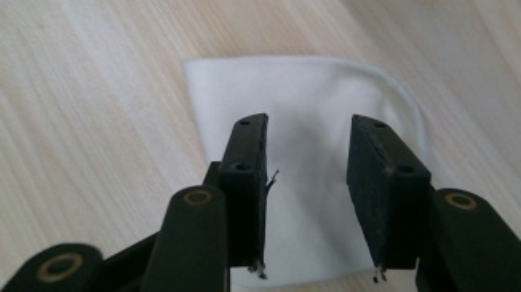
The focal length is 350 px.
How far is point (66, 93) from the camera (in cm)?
14.6
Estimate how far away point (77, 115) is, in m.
0.145
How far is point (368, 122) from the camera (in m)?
0.095
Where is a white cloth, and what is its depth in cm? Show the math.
Pixel: (309, 90)
Edges: (294, 57), (344, 273)
Apparent span = √((344 - 294)² + (273 - 57)²) = 222 px
Actual span ≈ 9.0 cm
Depth = focal length × actual span / apparent span = 350 × 9.0 / 222 = 14.2 cm
